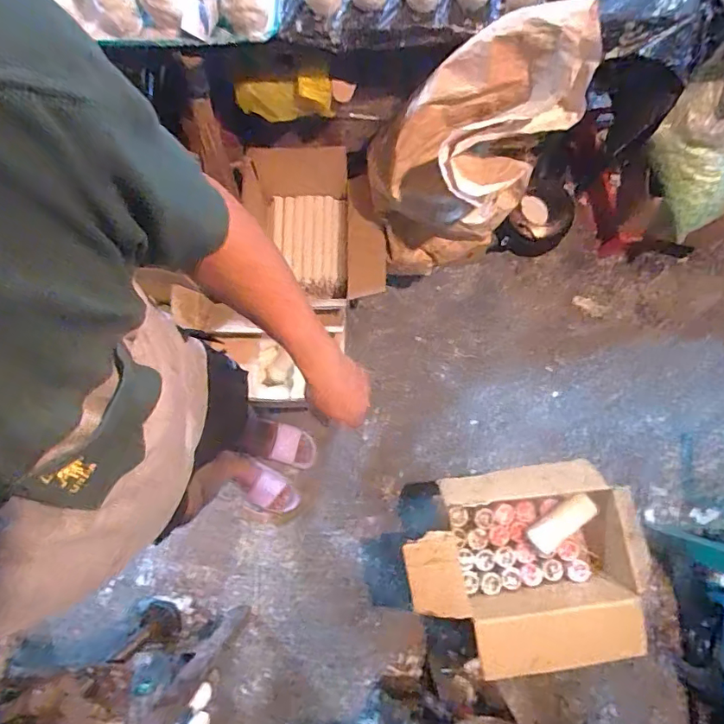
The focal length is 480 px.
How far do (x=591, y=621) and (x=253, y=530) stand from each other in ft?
3.00

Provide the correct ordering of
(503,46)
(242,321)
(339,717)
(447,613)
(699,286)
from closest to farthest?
(503,46) < (447,613) < (242,321) < (339,717) < (699,286)

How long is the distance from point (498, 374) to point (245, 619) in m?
1.05

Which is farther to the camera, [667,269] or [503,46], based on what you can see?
[667,269]

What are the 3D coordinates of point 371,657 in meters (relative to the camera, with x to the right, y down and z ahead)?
(0.028, 0.834, 1.368)

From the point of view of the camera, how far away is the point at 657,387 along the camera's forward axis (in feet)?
4.97

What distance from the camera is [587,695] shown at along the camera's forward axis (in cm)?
143.6

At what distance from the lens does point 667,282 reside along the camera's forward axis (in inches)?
59.63

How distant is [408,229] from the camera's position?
1211 mm

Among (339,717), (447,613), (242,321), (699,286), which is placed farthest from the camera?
(699,286)

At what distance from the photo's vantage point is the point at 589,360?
1.52 meters

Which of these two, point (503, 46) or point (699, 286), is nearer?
point (503, 46)

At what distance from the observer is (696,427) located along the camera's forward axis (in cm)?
146.4

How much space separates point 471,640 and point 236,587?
0.68 meters

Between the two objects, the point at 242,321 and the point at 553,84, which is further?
the point at 242,321

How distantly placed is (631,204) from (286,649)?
62.14 inches

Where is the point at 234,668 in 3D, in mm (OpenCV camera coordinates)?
(-356, 855, 1351)

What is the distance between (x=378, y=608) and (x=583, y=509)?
65.2 centimetres

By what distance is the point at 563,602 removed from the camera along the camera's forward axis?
1.12 metres

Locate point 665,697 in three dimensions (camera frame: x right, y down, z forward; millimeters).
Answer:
(840, 929, 1339)

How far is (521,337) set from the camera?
1.54m

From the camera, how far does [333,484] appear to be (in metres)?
1.44

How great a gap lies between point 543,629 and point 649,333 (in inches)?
37.11
